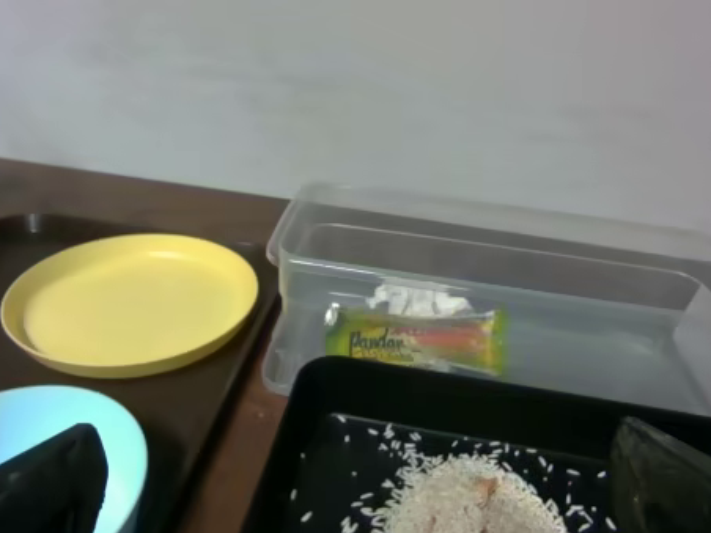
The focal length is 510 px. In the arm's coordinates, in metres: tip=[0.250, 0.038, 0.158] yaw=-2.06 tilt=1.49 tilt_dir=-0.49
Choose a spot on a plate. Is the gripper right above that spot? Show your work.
Plate: pixel (136, 301)
Spot straight below the gripper: below the picture
Offset right in the picture ≈ -0.161 m
Offset up in the picture ≈ 0.279 m
Picture right, in the arm's axes = (cos(yaw), sin(yaw)) = (cos(-2.06), sin(-2.06)) = (-0.470, -0.883)
Picture up, in the arm's axes = (-sin(yaw), cos(yaw)) = (0.883, -0.470)
Move = offset right × picture right + offset up × picture up = -0.161 × (-0.470, -0.883) + 0.279 × (0.883, -0.470) = (0.322, 0.011) m
Target = tip + move = (0.250, 0.038) + (0.322, 0.011) = (0.572, 0.049) m
Distance to move = √(0.322² + 0.011²) = 0.322 m
Lined up (within 0.02 m)? 0.322 ≥ 0.02, so no
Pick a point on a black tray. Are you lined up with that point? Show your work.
Black tray: pixel (467, 411)
Spot straight below the gripper: below the picture
Offset right in the picture ≈ 0.080 m
Offset up in the picture ≈ 0.165 m
Picture right, in the arm's axes = (cos(yaw), sin(yaw)) = (cos(-2.06), sin(-2.06)) = (-0.470, -0.883)
Picture up, in the arm's axes = (-sin(yaw), cos(yaw)) = (0.883, -0.470)
Move = offset right × picture right + offset up × picture up = 0.080 × (-0.470, -0.883) + 0.165 × (0.883, -0.470) = (0.108, -0.148) m
Target = tip + move = (0.250, 0.038) + (0.108, -0.148) = (0.358, -0.110) m
Distance to move = √(0.108² + (-0.148)²) = 0.183 m
Lined up (within 0.02 m)? 0.183 ≥ 0.02, so no
